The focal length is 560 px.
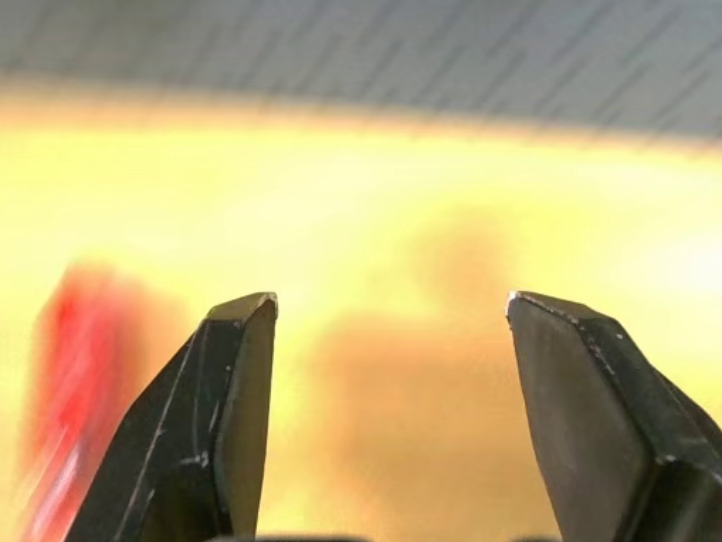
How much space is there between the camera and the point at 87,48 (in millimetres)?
237

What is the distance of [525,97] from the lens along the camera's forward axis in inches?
9.19

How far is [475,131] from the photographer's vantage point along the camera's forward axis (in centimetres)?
25.2

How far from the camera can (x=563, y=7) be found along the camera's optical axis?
19.8cm

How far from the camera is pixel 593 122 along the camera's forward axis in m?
0.241

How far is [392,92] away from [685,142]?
13.0 cm

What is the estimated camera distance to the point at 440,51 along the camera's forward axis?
21.9cm

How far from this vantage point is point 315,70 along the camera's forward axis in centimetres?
23.3

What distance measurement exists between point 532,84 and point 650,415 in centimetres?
18.9

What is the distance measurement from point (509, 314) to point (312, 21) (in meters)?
0.154

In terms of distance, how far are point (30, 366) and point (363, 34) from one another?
175 mm

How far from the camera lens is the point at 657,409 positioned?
0.223ft

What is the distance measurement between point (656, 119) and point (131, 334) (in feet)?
0.749

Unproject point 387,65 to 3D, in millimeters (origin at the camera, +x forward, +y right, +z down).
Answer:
(228, 11, -84)

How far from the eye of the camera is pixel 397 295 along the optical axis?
209 millimetres

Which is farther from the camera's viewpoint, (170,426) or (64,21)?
(64,21)

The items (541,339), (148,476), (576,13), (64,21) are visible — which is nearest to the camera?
(148,476)

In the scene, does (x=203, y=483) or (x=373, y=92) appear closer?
(x=203, y=483)

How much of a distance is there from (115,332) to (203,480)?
157mm

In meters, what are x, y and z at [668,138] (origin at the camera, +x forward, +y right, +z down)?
(0.244, 0.134, -0.058)

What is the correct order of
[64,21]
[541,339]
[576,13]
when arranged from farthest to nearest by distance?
[64,21] → [576,13] → [541,339]

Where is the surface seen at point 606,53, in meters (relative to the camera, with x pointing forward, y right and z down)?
(0.212, 0.093, -0.083)
